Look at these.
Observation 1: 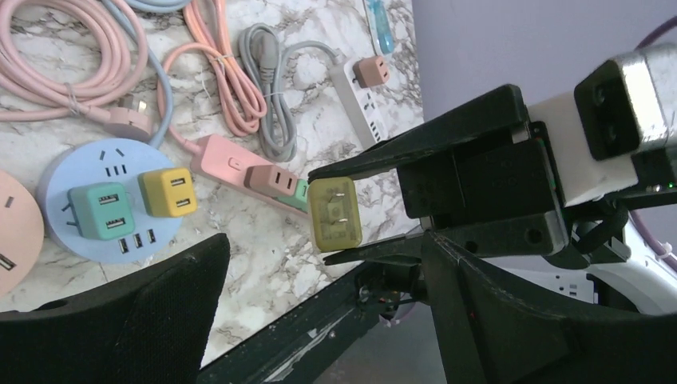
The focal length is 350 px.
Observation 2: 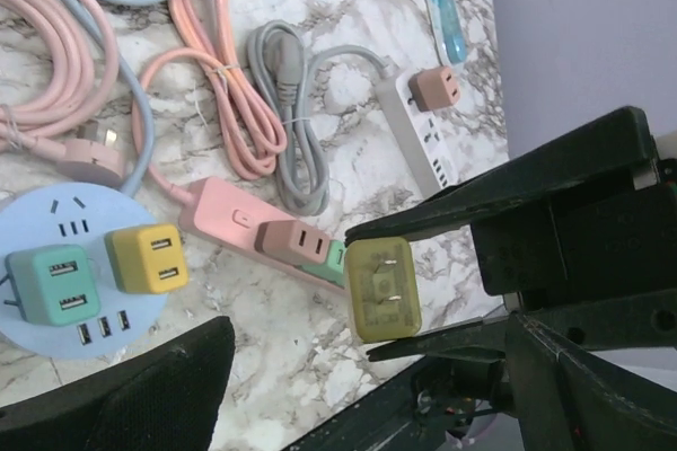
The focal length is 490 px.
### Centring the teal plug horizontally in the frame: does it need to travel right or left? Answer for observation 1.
Right

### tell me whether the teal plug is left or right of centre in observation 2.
Left

